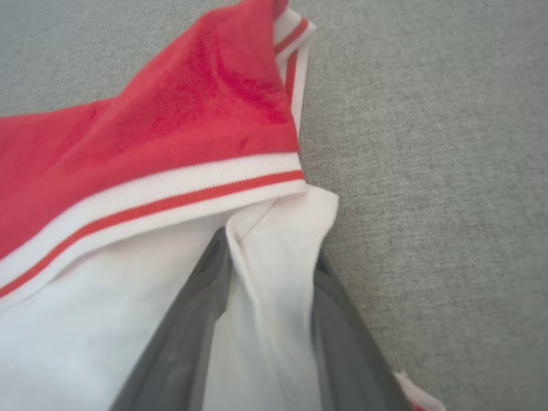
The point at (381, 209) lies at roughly 9.5 cm from the camera.
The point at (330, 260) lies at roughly 9.0 cm from the camera.
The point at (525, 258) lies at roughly 8.3 cm from the camera.
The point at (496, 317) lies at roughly 7.9 cm from the camera.
